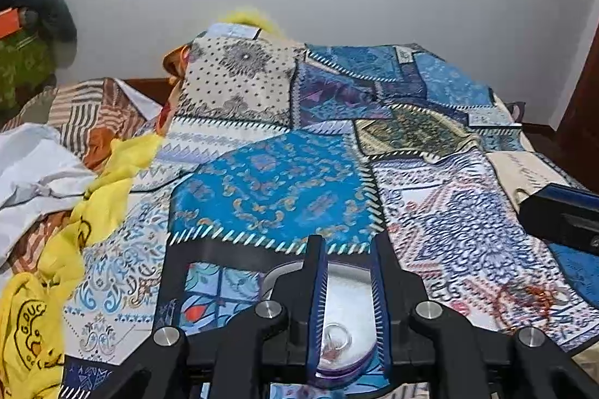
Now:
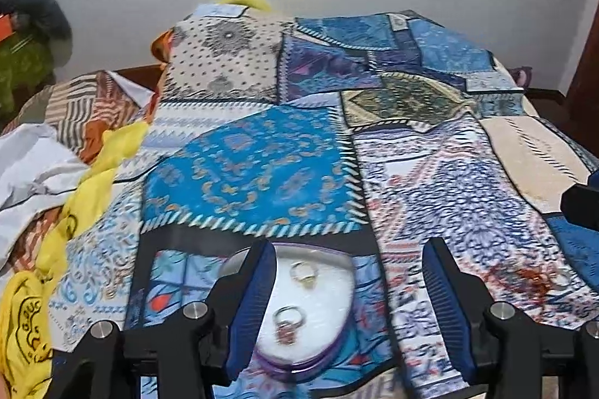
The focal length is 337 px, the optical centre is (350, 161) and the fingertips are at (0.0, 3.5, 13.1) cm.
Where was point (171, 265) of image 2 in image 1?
[206, 277]
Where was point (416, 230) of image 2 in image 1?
[436, 251]
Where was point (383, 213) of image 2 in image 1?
[402, 236]
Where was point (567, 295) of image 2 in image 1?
[568, 309]
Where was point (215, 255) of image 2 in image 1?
[248, 269]
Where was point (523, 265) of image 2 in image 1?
[529, 283]
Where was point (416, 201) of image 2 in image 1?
[432, 226]
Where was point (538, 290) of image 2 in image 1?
[543, 304]
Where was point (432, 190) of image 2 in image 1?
[447, 216]
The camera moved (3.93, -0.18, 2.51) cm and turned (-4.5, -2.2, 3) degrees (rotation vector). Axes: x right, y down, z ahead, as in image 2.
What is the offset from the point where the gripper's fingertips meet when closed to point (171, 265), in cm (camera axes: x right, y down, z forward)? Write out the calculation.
Same point in image 1: (206, 277)
Lens distortion: too large to triangulate
Estimated depth ~ 23.4 cm
Right of the camera ~ -14.4 cm
Down from the camera ~ 8.4 cm
From the fingertips = (right, down, depth) - fingertips = (-14.4, 8.4, 23.4) - (0.0, 3.5, 13.1) = (-14.4, 4.9, 10.3) cm
Is that point where the fingertips would close? no
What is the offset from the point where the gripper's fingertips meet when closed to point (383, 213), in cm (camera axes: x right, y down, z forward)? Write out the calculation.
Same point in image 1: (402, 236)
Lens distortion: small
Corrected for the turn = (402, 236) rotated by (4.5, 2.2, -3) degrees = (418, 206)
Parallax in x = 418 - 383 = 35 px
Pixels from centre = 418 - 350 = 68 px
Depth = (focal length * move right - pixels from centre * move ahead) / parallax = (337 * 3.93 - 68 * 2.51) / 35 = (1324.41 - 170.68) / 35 = 1153.73 / 35 = 33.0 cm
Right of the camera = (x - centre x) * depth / focal length = (383 - 350) * 33.0 / 337 = 3.2 cm
Down from the camera = (y - centre y) * depth / focal length = (213 - 161) * 33.0 / 337 = 5.1 cm
From the fingertips = (right, down, depth) - fingertips = (3.2, 5.1, 33.0) - (0.0, 3.5, 13.1) = (3.2, 1.6, 19.9) cm
Is that point where the fingertips would close? no
